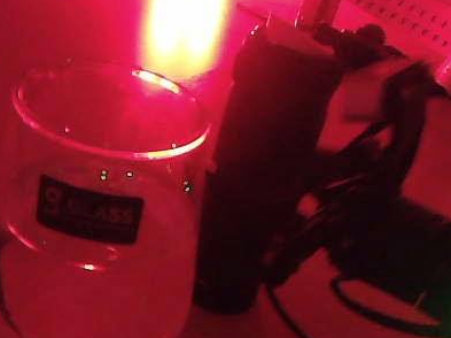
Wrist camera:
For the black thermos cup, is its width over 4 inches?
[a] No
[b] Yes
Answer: [a] No
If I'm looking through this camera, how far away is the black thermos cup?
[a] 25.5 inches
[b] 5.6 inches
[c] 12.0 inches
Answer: [c] 12.0 inches
